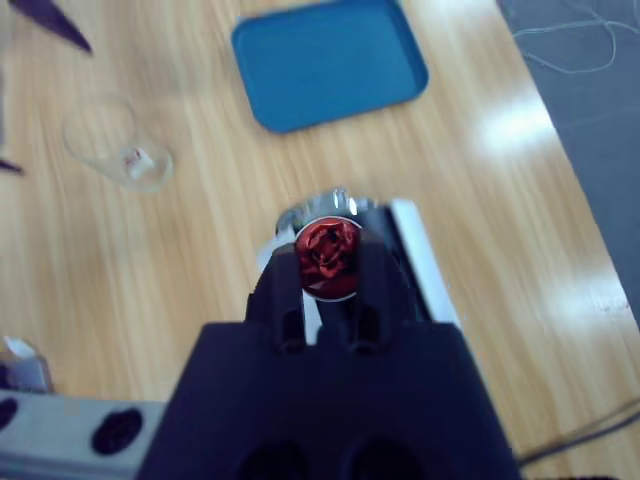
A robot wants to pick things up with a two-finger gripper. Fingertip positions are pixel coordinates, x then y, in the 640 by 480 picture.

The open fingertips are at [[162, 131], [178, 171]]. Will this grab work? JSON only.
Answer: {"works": false, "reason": "misses"}

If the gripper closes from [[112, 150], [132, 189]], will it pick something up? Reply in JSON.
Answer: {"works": true}

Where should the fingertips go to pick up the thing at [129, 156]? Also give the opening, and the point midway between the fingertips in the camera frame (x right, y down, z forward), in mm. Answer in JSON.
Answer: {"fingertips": [[85, 185], [149, 140]], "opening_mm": 77, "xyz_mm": [-216, -94, 303]}

